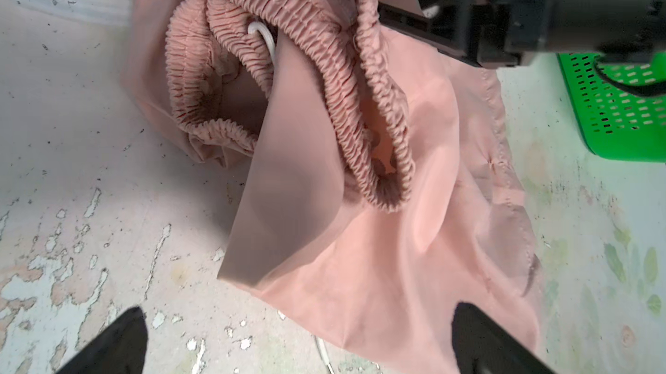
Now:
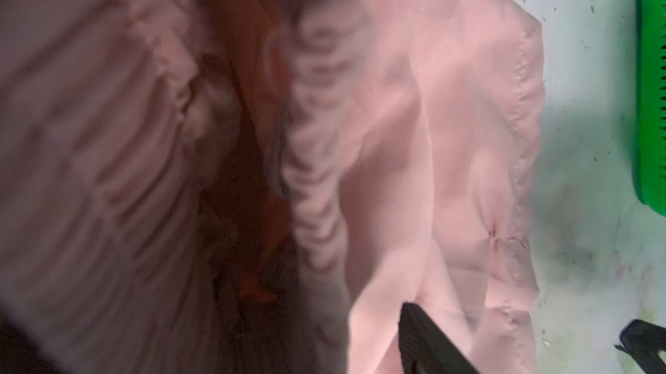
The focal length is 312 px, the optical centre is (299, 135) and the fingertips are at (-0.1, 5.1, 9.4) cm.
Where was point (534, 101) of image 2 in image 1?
[495, 89]
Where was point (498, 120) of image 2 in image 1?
[477, 101]
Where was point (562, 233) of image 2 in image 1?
[539, 172]
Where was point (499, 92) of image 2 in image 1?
[474, 87]
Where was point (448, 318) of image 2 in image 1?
[476, 199]
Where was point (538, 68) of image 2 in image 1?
[493, 72]
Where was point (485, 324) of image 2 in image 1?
[496, 212]
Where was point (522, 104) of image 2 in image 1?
[489, 91]
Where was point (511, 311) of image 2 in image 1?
[511, 205]
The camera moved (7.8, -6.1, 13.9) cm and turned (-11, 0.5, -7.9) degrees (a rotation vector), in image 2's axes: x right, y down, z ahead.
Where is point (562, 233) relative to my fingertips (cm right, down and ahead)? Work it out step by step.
In image 1: (539, 172)
Lens distortion: small
Corrected for the turn = (539, 172) rotated by (11, -0.5, 7.9) degrees = (528, 144)
Shift in y = 144 - 233 = -89 px
Pixels from centre = 144 - 135 = 9 px
Depth = (focal length × move down - pixels from centre × move ahead) / shift = (312 × (-6.1) - 9 × 13.9) / (-89) = (-1903.2 - 125.1) / (-89) = -2028.3 / (-89) = 22.8 cm
Right of the camera ≈ 19.4 cm
Down from the camera ≈ 6.6 cm
From the fingertips = (right, down, depth) - fingertips = (19.4, 6.6, 22.8) - (-0.1, 5.1, 9.4) = (19.5, 1.5, 13.4) cm
Would closing now pinch that exact spot? no
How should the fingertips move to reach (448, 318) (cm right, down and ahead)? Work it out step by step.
In image 1: (476, 199)
Lens distortion: small
Corrected for the turn = (476, 199) rotated by (11, -0.5, 7.9) degrees = (462, 161)
Shift in y = 161 - 318 = -157 px
Pixels from centre = 161 - 135 = 26 px
Depth = (focal length × move down - pixels from centre × move ahead) / shift = (312 × (-6.1) - 26 × 13.9) / (-157) = (-1903.2 - 361.4) / (-157) = -2264.6 / (-157) = 14.4 cm
Right of the camera ≈ 6.9 cm
Down from the camera ≈ 7.9 cm
From the fingertips = (right, down, depth) - fingertips = (6.9, 7.9, 14.4) - (-0.1, 5.1, 9.4) = (7.0, 2.8, 5.0) cm
Would closing now pinch that exact spot? no
